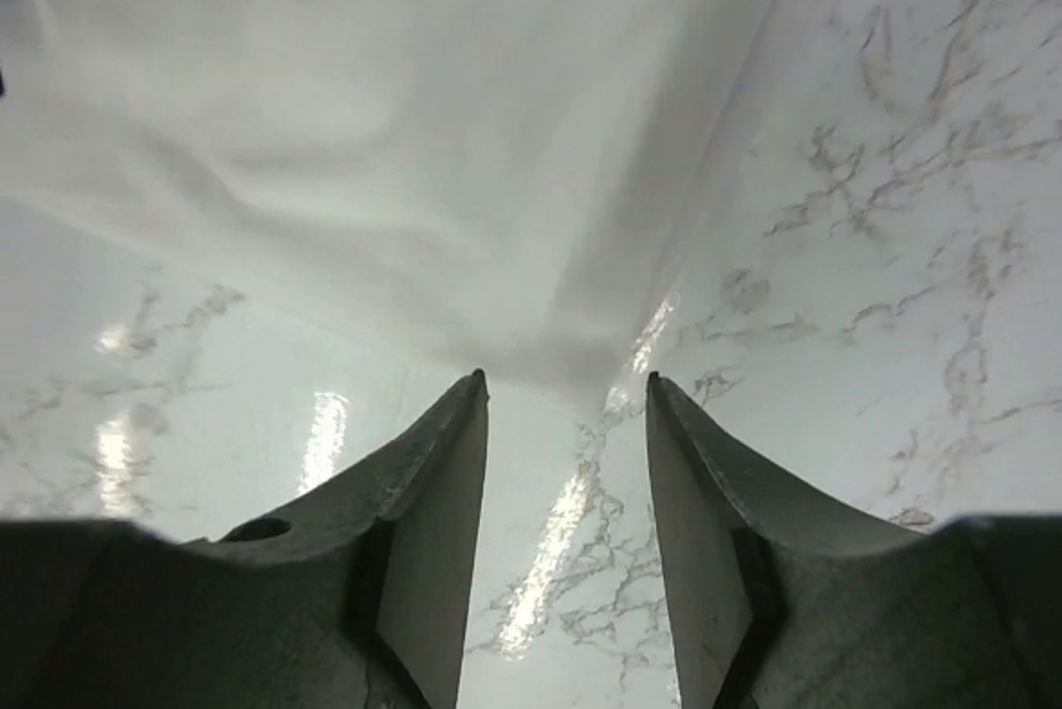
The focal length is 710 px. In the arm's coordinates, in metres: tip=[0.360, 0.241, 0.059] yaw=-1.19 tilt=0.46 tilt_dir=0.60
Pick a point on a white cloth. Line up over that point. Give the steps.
White cloth: pixel (402, 96)
Spot straight below the gripper: (584, 298)
Offset right in the image ≈ -0.044 m
Offset up in the image ≈ 0.053 m
Image right, in the arm's axes = (cos(yaw), sin(yaw)) = (cos(-1.19), sin(-1.19)) = (0.372, -0.928)
Image up, in the arm's axes = (-sin(yaw), cos(yaw)) = (0.928, 0.372)
Move = offset right * image right + offset up * image up = -0.044 * (0.372, -0.928) + 0.053 * (0.928, 0.372) = (0.033, 0.061) m
New position = tip + move = (0.360, 0.241) + (0.033, 0.061) = (0.393, 0.302) m
Distance to move = sqrt(0.033^2 + 0.061^2) = 0.069 m
Lined up already (within 0.02 m)? 0.069 >= 0.02, so no
